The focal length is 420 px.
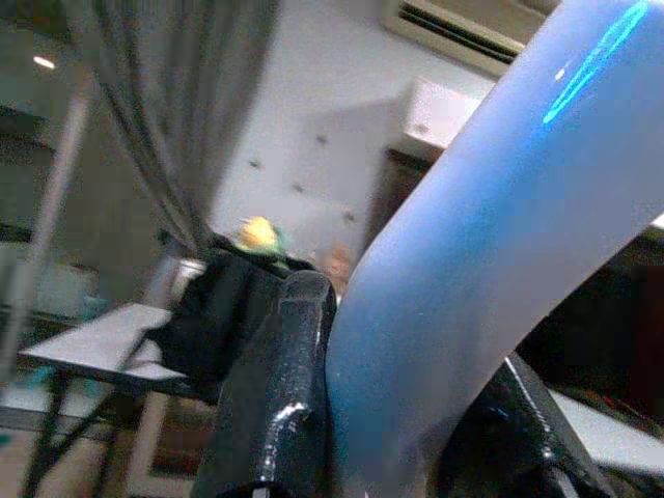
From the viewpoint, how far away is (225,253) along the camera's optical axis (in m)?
0.769

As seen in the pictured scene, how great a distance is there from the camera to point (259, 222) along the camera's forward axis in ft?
2.716

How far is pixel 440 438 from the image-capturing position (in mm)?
62

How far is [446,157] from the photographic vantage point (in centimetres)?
6.3

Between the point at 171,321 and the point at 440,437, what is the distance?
81.2 centimetres

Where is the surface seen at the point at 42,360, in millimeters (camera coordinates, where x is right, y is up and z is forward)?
(-513, -204, 737)

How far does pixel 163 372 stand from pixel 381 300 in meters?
0.830

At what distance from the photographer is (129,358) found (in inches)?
30.88

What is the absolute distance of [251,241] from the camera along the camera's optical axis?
0.785 meters

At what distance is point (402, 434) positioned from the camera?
60 mm

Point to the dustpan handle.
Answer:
(467, 270)

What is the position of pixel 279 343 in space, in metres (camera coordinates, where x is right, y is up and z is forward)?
(-0.008, -0.015, 0.064)

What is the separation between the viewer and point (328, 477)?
0.063 meters
